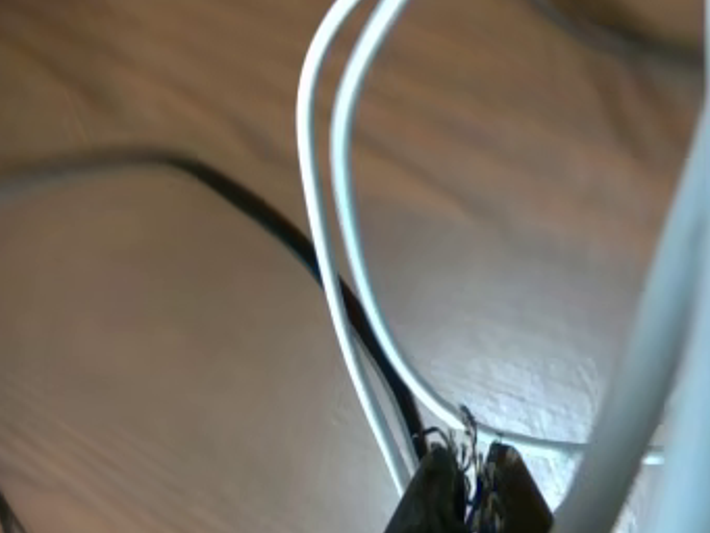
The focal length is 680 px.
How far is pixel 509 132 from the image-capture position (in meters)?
0.202

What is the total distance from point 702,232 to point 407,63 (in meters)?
0.105

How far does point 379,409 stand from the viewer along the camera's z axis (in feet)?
0.791

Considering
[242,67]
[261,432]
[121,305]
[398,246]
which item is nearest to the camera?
[398,246]

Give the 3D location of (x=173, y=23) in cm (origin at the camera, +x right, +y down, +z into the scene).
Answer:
(-6.7, -9.1, 26.6)

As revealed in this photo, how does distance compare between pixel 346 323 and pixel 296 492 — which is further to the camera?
pixel 296 492

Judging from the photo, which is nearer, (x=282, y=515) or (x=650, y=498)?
(x=650, y=498)

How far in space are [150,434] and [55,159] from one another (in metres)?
0.125

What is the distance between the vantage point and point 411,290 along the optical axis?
22.8 cm

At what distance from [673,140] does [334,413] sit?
151 millimetres

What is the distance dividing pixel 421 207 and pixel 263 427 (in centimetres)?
11.2

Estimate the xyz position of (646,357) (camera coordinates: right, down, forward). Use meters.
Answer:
(0.085, 0.026, 0.187)

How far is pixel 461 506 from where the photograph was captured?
0.079 m

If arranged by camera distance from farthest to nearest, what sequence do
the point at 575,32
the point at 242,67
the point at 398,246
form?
the point at 242,67 → the point at 398,246 → the point at 575,32

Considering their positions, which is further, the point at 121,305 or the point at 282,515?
the point at 121,305

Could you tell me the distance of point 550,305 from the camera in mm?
203

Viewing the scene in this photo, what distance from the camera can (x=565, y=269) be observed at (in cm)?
19.9

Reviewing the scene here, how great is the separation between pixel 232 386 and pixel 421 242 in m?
0.104

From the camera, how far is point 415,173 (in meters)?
0.221

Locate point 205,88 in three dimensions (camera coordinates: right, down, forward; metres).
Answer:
(-0.054, -0.066, 0.262)

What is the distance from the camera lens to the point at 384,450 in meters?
0.243

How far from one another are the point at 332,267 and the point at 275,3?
9.4 centimetres

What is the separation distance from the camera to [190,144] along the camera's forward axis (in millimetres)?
269
